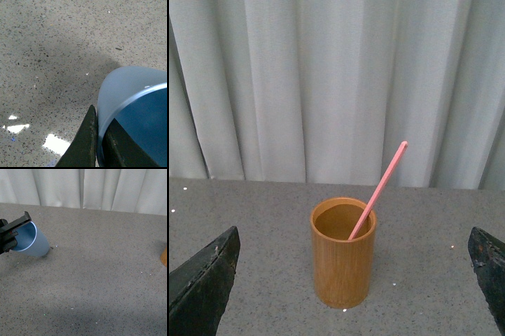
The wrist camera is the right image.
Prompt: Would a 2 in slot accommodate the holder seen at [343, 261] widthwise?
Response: No.

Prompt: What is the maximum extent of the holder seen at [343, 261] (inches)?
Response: 5.8

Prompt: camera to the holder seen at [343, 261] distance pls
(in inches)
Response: 12.9

